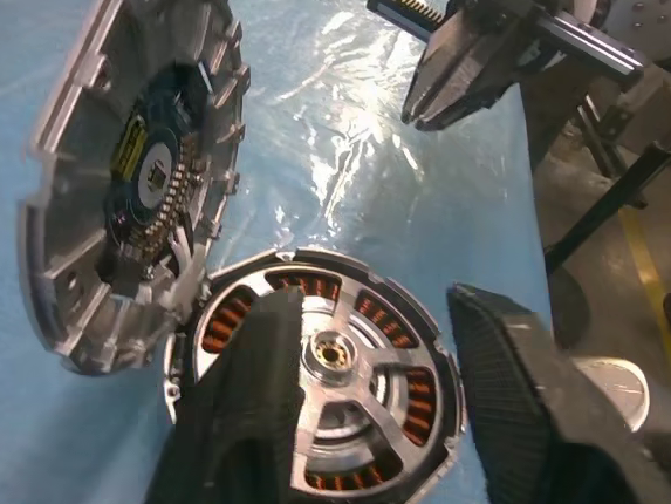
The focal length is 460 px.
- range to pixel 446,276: 9.4 inches
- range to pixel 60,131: 2.7 inches
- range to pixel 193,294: 5.3 inches
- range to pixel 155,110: 4.0 inches
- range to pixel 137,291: 4.1 inches
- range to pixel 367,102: 13.4 inches
